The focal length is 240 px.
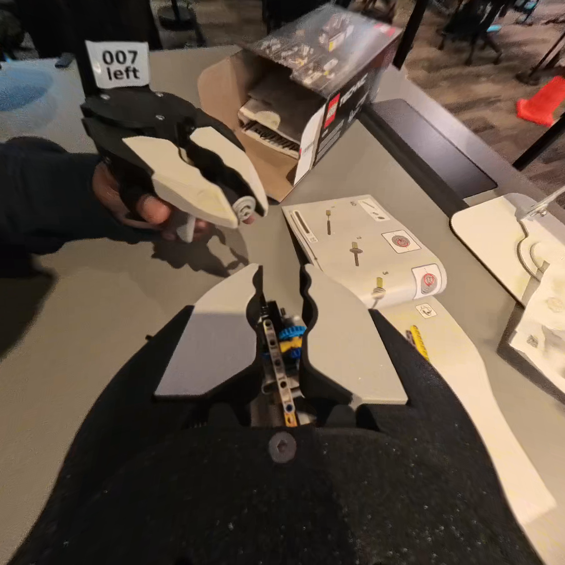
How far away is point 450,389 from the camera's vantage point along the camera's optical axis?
66mm

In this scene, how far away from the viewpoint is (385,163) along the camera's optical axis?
0.37 m

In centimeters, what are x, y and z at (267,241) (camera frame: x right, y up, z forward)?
(-1.8, 4.9, 28.4)

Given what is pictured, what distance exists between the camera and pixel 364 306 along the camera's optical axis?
3.81 inches

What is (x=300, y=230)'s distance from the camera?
0.913ft

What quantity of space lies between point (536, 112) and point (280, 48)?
3222 mm

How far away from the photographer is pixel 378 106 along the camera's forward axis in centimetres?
44.5

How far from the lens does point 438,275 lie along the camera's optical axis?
0.23m

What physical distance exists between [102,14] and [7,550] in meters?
0.34

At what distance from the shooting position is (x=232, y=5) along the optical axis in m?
2.76

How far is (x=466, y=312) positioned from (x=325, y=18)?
46.9 cm

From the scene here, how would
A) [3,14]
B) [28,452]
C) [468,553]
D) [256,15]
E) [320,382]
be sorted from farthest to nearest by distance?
[256,15]
[3,14]
[28,452]
[320,382]
[468,553]

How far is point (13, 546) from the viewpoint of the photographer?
15.4cm

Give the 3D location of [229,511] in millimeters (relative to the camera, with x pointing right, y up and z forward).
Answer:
(-9, -40, 41)

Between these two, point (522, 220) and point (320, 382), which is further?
point (522, 220)

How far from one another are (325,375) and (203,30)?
3522 mm

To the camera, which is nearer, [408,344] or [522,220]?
[408,344]

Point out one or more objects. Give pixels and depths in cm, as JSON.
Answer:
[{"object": "partly built lego model", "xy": [282, 345], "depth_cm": 17.4}, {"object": "yellow toothed beam", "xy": [420, 339], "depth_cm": 22.6}, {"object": "opened cardboard set box", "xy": [305, 101], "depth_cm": 34.2}, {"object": "open white instruction booklet", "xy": [367, 247], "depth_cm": 25.3}]
